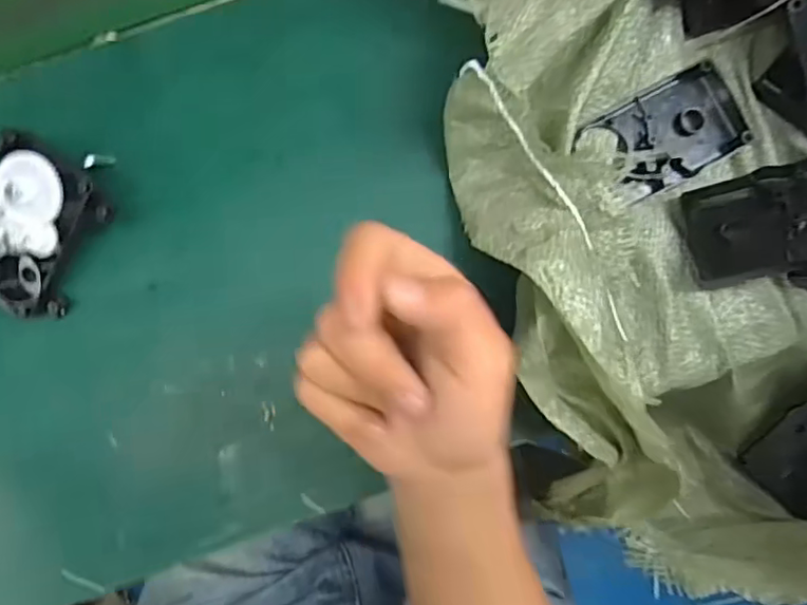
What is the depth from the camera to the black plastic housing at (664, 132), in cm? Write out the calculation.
Opposite edges: (578, 141), (712, 66)
Actual span parallel to the image plane ~ 9.6 cm
Apparent span = sqrt((712 - 578)**2 + (141 - 66)**2) = 154 px
Focal length ~ 630 px
Distance = focal length * actual span / apparent span = 630 * 9.6 / 154 = 39.3 cm
